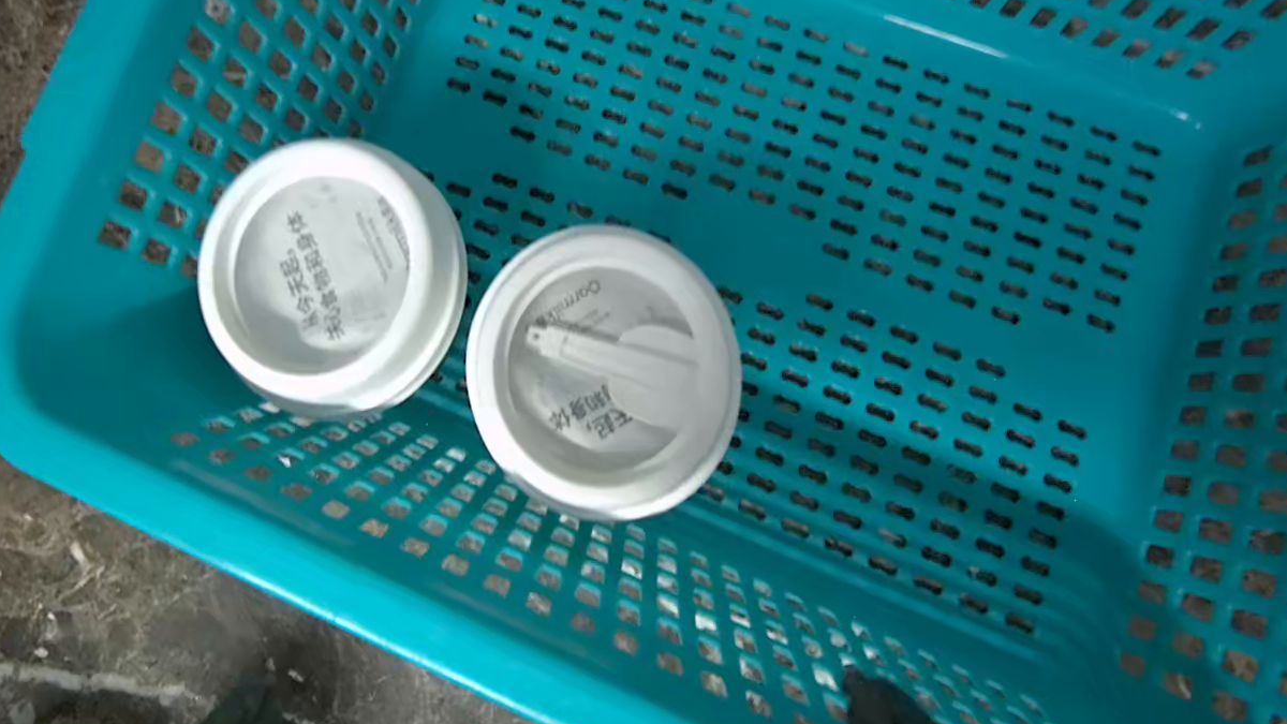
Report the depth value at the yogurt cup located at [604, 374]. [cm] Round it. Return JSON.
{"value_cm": 19}

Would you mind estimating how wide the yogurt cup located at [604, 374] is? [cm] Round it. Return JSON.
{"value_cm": 7}

